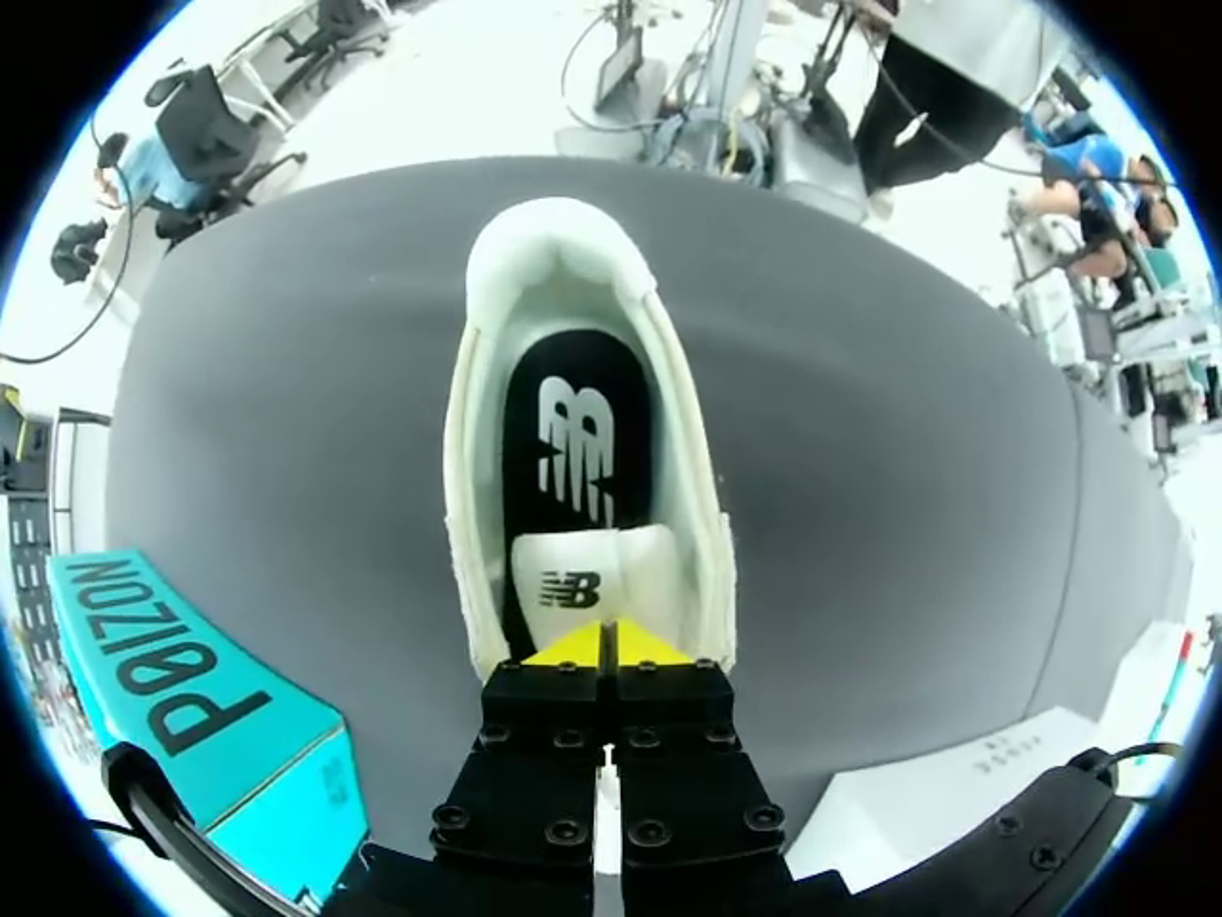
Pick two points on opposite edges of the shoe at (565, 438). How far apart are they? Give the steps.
Real span ~ 7.9 cm
Edges: (443, 447), (702, 428)
Apparent span = sqrt((702 - 443)**2 + (447 - 428)**2) = 260 px
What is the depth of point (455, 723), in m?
0.19
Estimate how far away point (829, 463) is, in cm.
19.4
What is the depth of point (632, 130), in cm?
66.7
